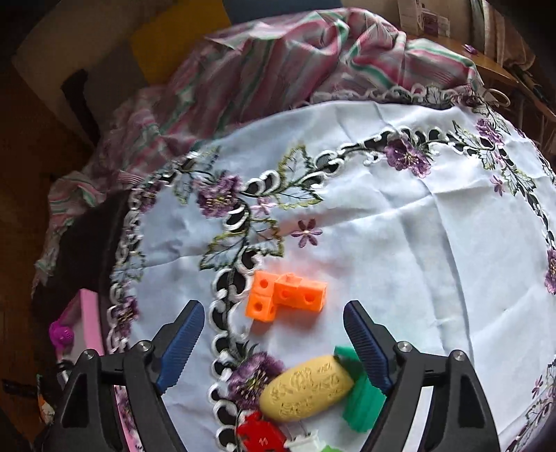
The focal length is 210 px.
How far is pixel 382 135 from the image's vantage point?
0.686 feet

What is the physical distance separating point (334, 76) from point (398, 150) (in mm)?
184

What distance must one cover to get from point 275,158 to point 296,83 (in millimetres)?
177

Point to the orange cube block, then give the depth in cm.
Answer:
[285, 296], 16.5 cm

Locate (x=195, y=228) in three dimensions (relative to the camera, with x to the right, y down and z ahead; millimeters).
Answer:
(-91, -17, 239)

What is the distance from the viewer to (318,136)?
0.239m

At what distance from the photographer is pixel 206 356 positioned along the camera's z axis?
0.176 m

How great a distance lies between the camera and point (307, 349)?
6.21 inches

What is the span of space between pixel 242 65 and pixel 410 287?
45.7cm

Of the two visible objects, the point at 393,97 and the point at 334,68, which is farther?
the point at 334,68

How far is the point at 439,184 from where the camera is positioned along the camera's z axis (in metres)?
0.169

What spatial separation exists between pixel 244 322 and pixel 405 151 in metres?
0.253

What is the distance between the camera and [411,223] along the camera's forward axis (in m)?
0.168

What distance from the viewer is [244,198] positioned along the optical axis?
0.774 feet

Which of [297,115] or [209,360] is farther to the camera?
[297,115]

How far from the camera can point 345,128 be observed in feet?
0.766

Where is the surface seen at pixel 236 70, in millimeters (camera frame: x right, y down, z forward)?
(-75, -353, 325)

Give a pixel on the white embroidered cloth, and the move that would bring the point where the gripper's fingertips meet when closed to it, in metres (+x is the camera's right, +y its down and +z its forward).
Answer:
[400, 243], offset (0.113, -0.036, 0.038)
